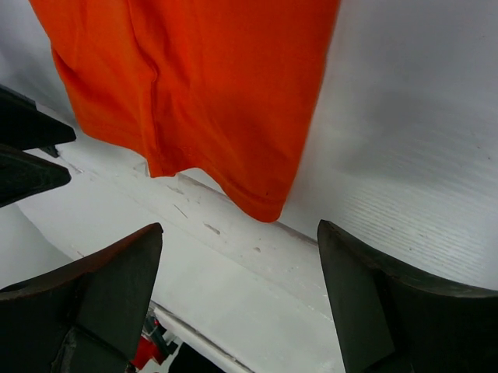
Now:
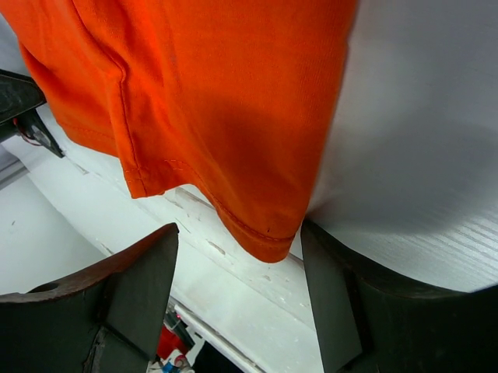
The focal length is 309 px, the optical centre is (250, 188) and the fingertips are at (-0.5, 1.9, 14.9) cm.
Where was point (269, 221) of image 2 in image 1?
[268, 186]
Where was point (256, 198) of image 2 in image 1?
[258, 169]
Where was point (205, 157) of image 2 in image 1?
[218, 140]
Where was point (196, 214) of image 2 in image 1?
[196, 198]
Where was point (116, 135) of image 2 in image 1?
[143, 124]
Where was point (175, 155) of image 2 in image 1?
[187, 142]
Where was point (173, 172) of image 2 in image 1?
[183, 157]
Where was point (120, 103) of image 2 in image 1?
[150, 99]
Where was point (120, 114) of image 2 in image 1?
[149, 107]
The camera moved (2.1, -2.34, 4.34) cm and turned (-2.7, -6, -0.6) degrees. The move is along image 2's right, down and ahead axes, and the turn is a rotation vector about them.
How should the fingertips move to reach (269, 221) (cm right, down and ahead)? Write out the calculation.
Same point in image 1: (268, 186)
Lens distortion: small
Corrected for the turn = (268, 186) rotated by (2.7, 6, 0.6) degrees = (301, 172)
Parallax in y = 172 - 221 = -49 px
Pixels from centre = 172 - 188 = -16 px
Depth = (focal length * move down - pixels from centre * move ahead) / parallax = (309 * (-2.34) - (-16) * 4.34) / (-49) = (-723.06 - (-69.44)) / (-49) = -653.62 / (-49) = 13.3 cm
Right of the camera = (x - centre x) * depth / focal length = (269 - 250) * 13.3 / 309 = 0.8 cm
Down from the camera = (y - centre y) * depth / focal length = (221 - 188) * 13.3 / 309 = 1.4 cm
Offset = (right, down, depth) - fingertips = (0.8, 1.4, 13.3) - (-0.5, 1.9, 14.9) = (1.3, -0.5, -1.6) cm
If I closed now, would that point be between the fingertips? maybe
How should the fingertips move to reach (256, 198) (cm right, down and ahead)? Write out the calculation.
Same point in image 1: (258, 169)
Lens distortion: small
Corrected for the turn = (258, 169) rotated by (2.7, 6, 0.6) degrees = (291, 154)
Parallax in y = 154 - 198 = -44 px
Pixels from centre = 154 - 188 = -34 px
Depth = (focal length * move down - pixels from centre * move ahead) / parallax = (309 * (-2.34) - (-34) * 4.34) / (-44) = (-723.06 - (-147.56)) / (-44) = -575.5 / (-44) = 13.1 cm
Right of the camera = (x - centre x) * depth / focal length = (256 - 250) * 13.1 / 309 = 0.3 cm
Down from the camera = (y - centre y) * depth / focal length = (198 - 188) * 13.1 / 309 = 0.4 cm
Offset = (right, down, depth) - fingertips = (0.3, 0.4, 13.1) - (-0.5, 1.9, 14.9) = (0.8, -1.5, -1.8) cm
If I closed now, would that point be between the fingertips? no
